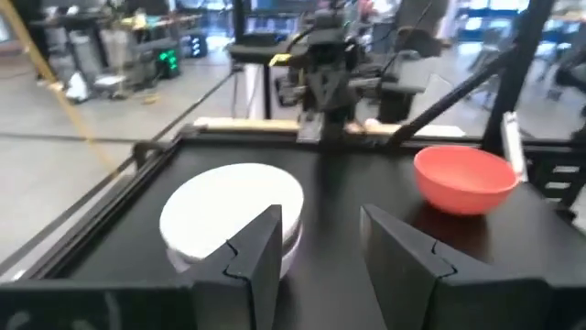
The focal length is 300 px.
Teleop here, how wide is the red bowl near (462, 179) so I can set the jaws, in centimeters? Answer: 14.9 cm wide.
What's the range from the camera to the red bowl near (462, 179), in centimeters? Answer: Close to 52.3 cm.
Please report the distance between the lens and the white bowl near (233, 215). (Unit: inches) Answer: Somewhere near 13.2 in.
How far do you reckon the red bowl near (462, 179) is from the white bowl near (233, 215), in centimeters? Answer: Best guess: 41.4 cm.
